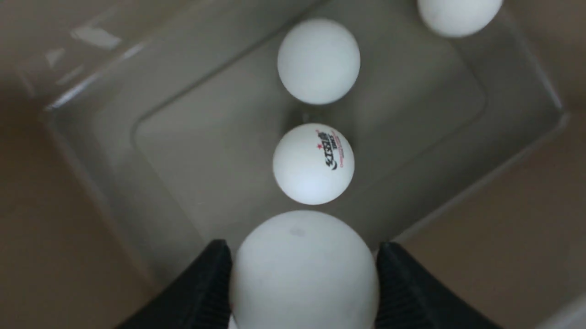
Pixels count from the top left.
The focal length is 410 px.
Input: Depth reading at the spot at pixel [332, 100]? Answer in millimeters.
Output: That's 200 mm.
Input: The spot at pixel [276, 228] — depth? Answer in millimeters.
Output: That's 109 mm.
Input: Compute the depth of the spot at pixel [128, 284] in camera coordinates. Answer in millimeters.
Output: Approximately 203 mm.
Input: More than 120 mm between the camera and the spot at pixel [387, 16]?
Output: Yes
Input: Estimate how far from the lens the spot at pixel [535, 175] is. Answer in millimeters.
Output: Around 210 mm.
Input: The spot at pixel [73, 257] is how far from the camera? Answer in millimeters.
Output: That's 183 mm.
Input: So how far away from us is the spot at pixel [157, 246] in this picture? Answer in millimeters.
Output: Approximately 218 mm.
